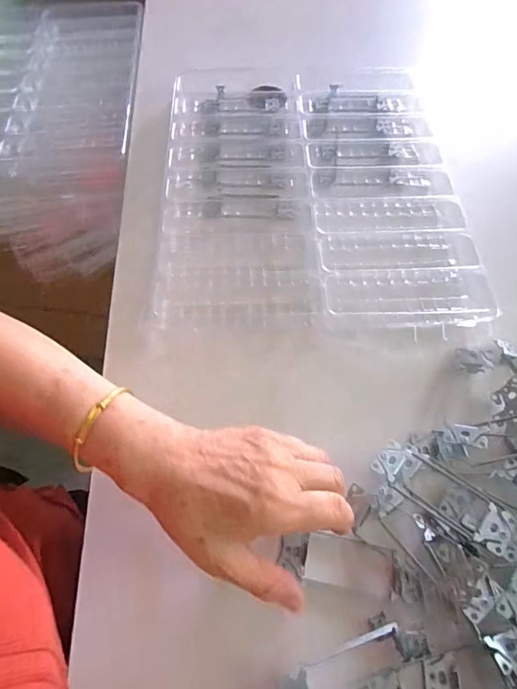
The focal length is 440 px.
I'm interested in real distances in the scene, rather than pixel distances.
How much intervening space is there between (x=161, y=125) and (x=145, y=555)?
55.7 cm

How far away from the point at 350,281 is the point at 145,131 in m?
0.38

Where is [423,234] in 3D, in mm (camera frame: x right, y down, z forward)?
(186, -124, 491)

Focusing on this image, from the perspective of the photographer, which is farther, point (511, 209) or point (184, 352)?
point (511, 209)

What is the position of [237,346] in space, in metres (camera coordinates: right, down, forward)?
(-0.021, 0.002, 0.431)

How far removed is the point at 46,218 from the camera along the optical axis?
699 millimetres

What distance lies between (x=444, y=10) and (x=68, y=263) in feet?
2.76

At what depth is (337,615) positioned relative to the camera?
319 mm

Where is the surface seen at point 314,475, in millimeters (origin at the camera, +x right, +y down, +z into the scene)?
(38, 89, 296)

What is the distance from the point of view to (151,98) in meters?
0.67

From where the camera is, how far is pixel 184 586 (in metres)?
0.33

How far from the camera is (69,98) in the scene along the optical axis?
2.161 ft

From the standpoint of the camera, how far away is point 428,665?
0.30m

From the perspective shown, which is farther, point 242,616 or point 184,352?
point 184,352

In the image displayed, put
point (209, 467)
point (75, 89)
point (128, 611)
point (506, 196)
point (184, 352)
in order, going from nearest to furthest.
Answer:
1. point (209, 467)
2. point (128, 611)
3. point (184, 352)
4. point (75, 89)
5. point (506, 196)

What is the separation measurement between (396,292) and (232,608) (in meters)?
0.33

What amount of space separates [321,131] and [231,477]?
494 millimetres

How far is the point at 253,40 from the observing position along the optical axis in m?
0.77

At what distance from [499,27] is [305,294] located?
31.09 inches

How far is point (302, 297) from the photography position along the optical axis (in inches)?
18.00

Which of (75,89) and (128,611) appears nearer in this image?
(128,611)

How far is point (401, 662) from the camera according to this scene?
301 millimetres

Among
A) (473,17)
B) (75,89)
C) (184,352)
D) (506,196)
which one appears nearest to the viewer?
(184,352)
